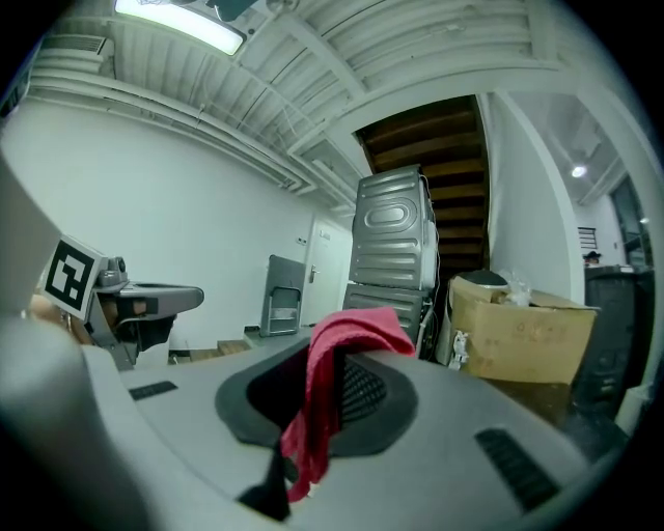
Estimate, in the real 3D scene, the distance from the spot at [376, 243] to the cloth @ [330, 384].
It's about 0.99 meters.
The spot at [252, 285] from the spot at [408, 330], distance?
Roughly 1.89 meters.
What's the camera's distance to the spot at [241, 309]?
I'd estimate 1.88 meters.
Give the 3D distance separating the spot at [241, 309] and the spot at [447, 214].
About 2.87 meters apart.
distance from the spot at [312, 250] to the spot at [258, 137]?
1.96 meters or so.
